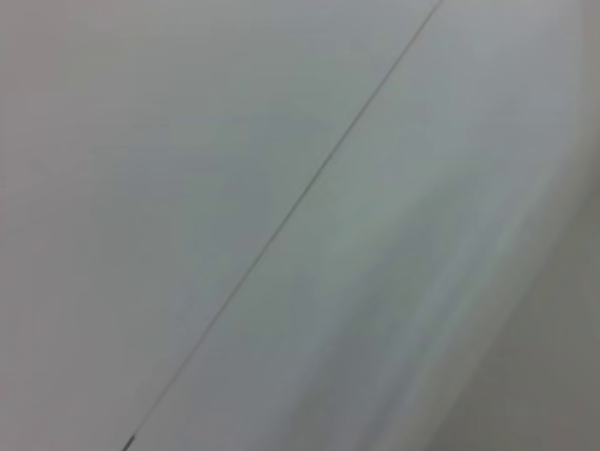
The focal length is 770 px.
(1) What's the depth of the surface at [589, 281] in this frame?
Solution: 59.5 inches
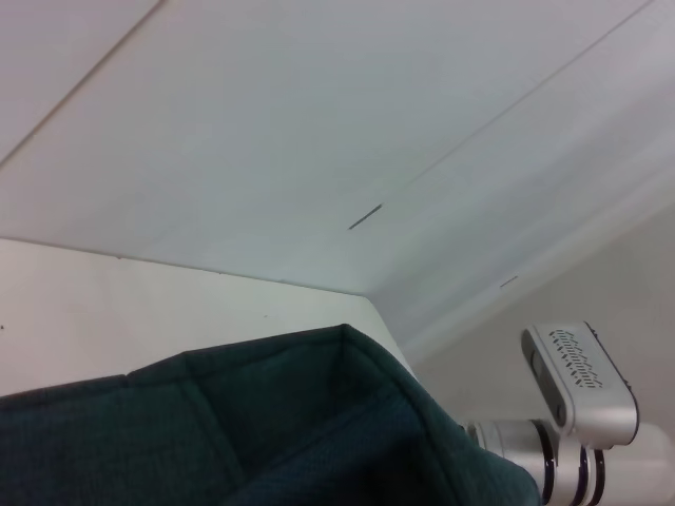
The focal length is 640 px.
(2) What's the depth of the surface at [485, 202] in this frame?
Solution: 30.9 inches
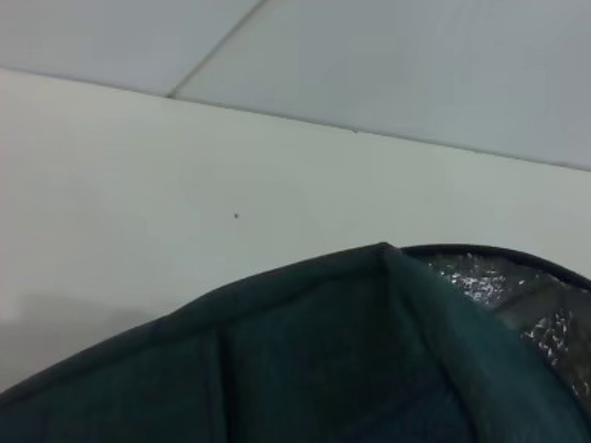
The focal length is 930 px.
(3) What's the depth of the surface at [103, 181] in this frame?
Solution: 16.5 inches
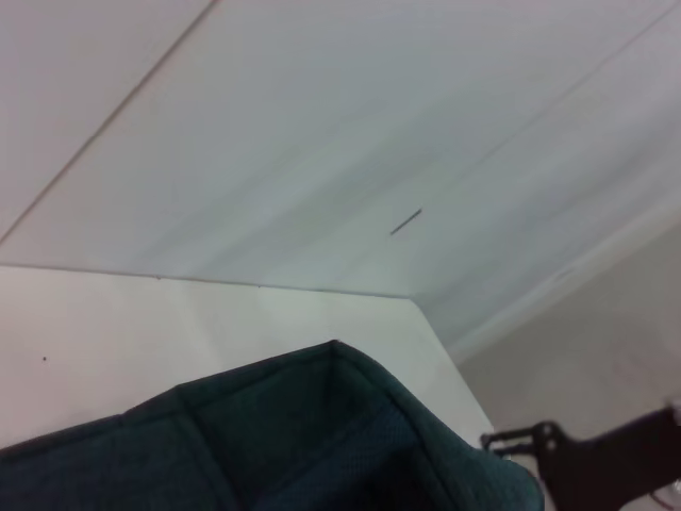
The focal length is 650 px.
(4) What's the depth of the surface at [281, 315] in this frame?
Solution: 24.8 inches
